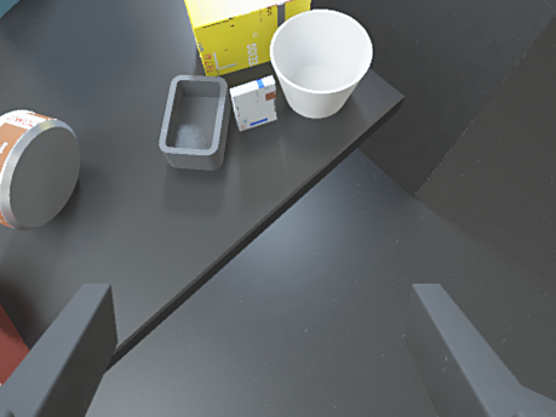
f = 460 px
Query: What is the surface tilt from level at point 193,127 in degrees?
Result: 0
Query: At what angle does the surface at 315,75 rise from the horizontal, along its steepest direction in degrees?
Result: 0
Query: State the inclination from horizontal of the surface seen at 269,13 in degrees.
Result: 89
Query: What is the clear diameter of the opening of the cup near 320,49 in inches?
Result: 3
